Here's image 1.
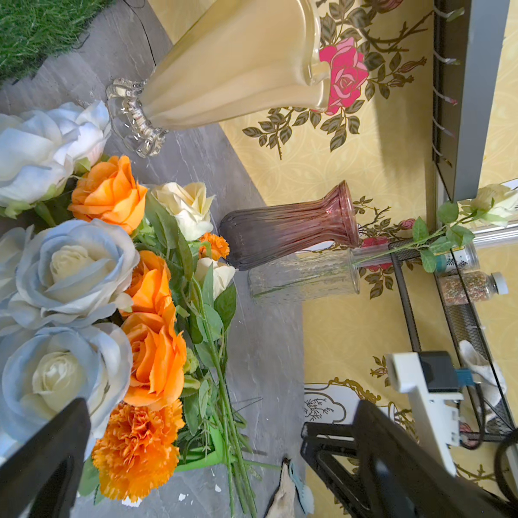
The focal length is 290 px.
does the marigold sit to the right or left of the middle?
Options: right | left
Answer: left
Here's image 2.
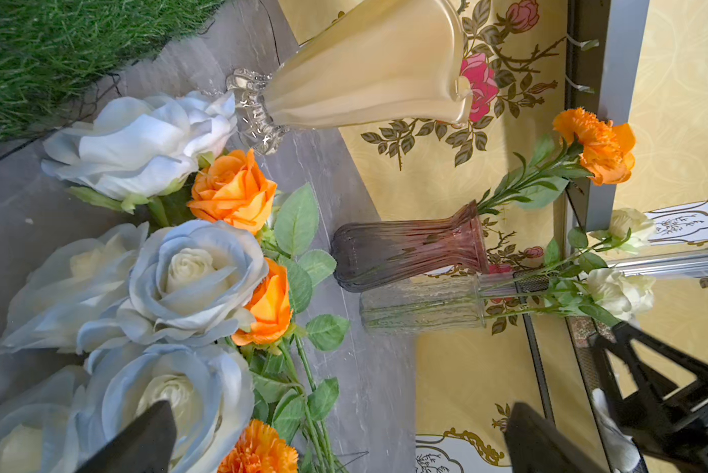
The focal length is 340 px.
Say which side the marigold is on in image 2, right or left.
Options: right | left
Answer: right
